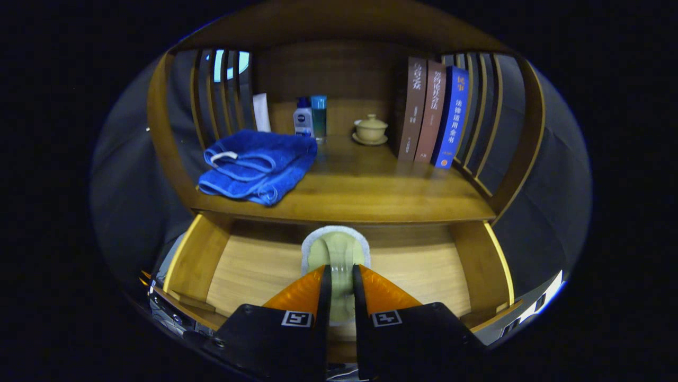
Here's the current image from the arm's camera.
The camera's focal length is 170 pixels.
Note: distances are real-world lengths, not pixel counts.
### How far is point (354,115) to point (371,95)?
Best guess: 0.086 metres.

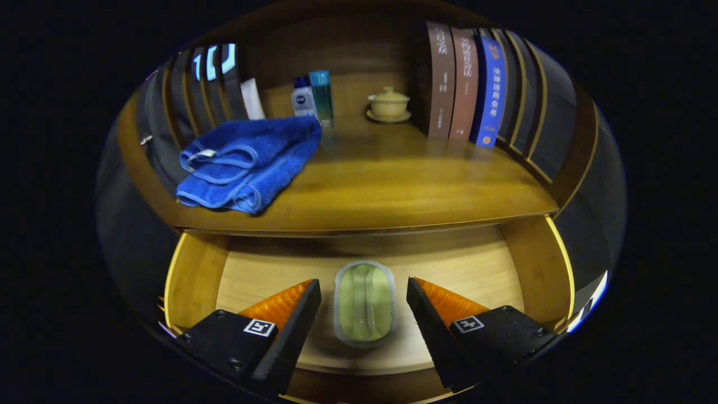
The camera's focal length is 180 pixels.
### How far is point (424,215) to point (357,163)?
Best guess: 0.115 metres.

